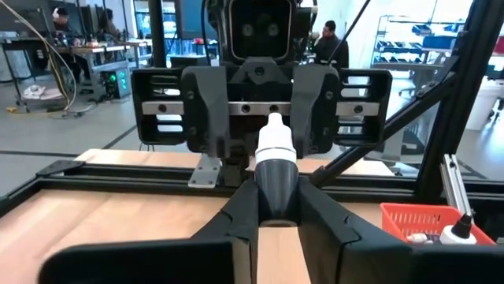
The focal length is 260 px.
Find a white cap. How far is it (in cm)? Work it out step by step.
Location: (276, 148)
Endpoints: (259, 138), (291, 137)
Size in the image = √((291 - 259)² + (138 - 137)²) = 32 px
Actual size ≈ 1.3 cm
Distance = focal length × actual size / size in the image = 260 × 1.3 / 32 = 10.6 cm
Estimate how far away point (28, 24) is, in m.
3.259
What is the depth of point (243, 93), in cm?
18.4
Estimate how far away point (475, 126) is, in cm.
325.5
